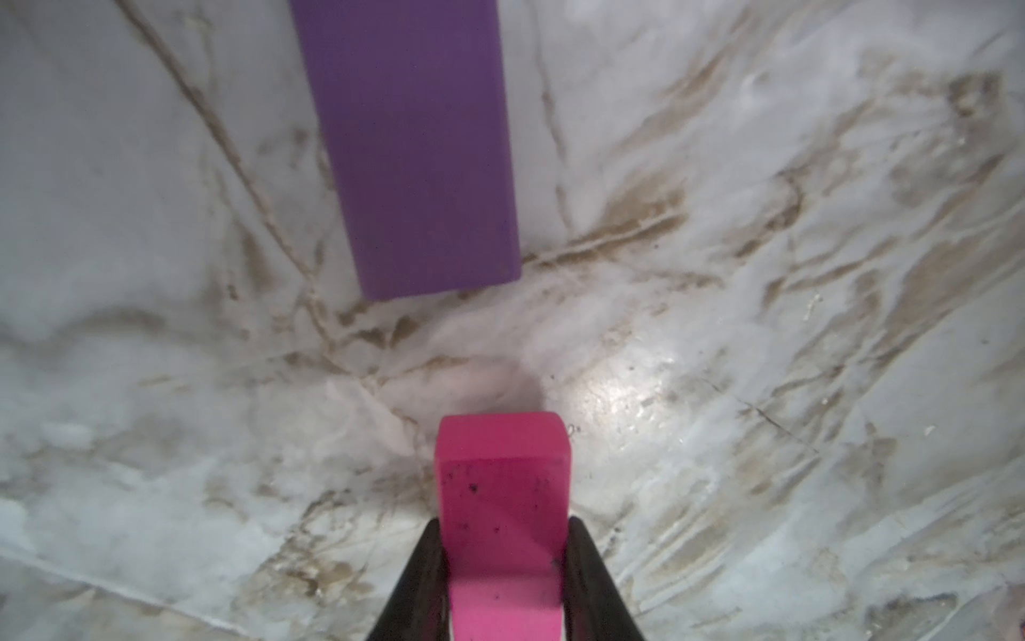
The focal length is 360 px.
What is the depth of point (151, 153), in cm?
6.8
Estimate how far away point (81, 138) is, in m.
0.066
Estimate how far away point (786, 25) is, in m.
0.066
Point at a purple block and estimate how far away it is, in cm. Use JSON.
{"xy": [403, 61], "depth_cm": 5.4}
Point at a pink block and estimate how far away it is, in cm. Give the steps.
Location: (499, 455)
Edge pixels: (441, 526), (567, 526)
Size in the image = 567 - 441 = 126 px
True size ≈ 2.8 cm
Depth = focal length · true size / size in the image = 360 · 2.8 / 126 = 8.0 cm
